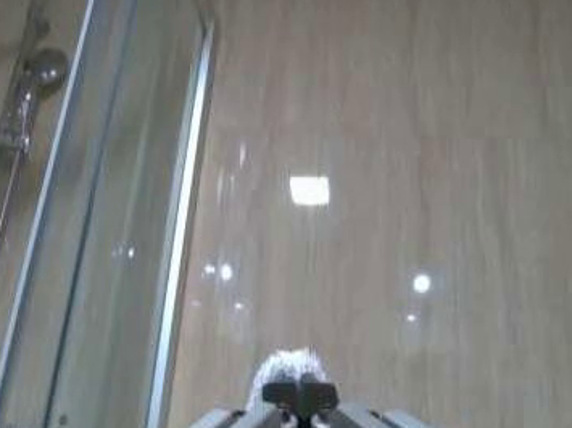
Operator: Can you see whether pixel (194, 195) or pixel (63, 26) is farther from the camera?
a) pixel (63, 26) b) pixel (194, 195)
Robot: a
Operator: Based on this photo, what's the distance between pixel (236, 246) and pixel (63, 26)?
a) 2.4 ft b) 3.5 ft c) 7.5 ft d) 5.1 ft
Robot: a
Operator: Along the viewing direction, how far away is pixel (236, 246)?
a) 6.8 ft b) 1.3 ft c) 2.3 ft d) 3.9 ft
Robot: d
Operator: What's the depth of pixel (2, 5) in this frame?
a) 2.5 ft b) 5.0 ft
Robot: b
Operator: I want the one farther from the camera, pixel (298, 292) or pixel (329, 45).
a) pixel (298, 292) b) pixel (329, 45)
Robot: b
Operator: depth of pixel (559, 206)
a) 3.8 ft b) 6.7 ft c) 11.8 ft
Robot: a
